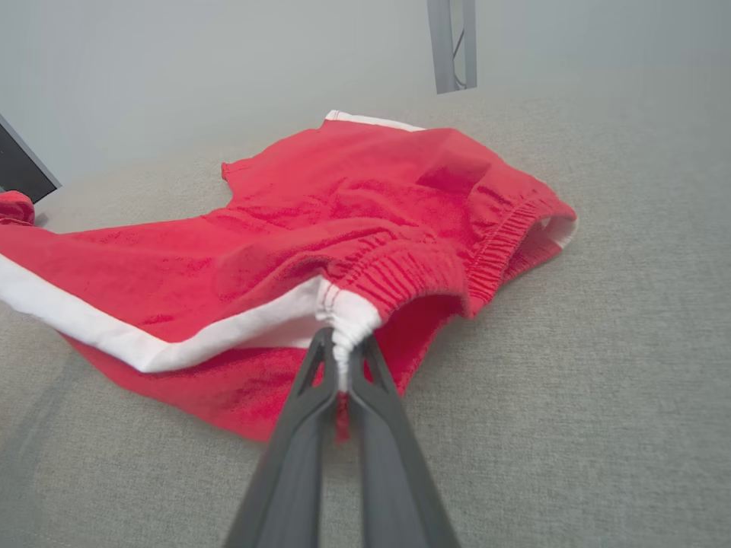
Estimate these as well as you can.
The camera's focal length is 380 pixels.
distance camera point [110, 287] Maybe 177 millimetres.
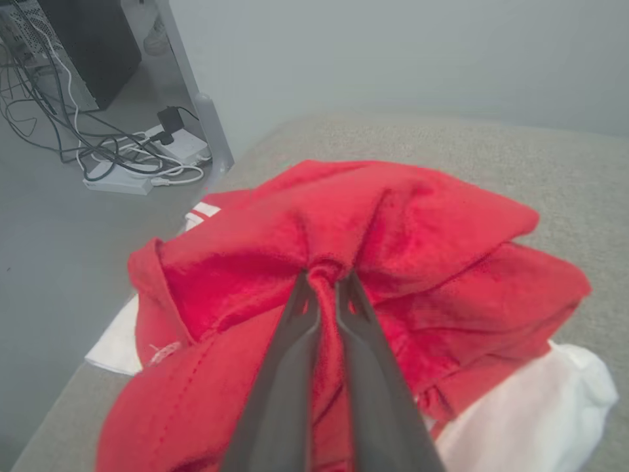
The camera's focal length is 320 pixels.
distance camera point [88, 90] Maybe 1179 millimetres.
